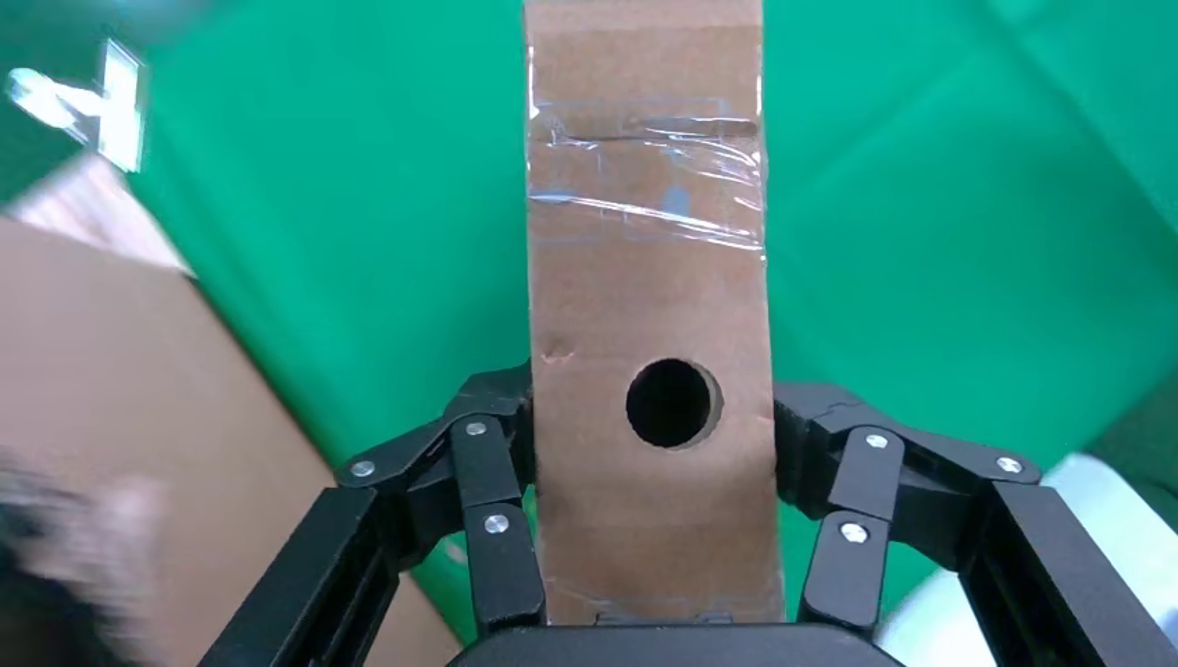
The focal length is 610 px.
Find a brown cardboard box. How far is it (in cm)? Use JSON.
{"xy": [643, 66], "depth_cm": 13.6}
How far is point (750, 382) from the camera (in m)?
0.134
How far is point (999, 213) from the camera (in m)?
0.429
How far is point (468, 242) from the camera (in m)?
0.398
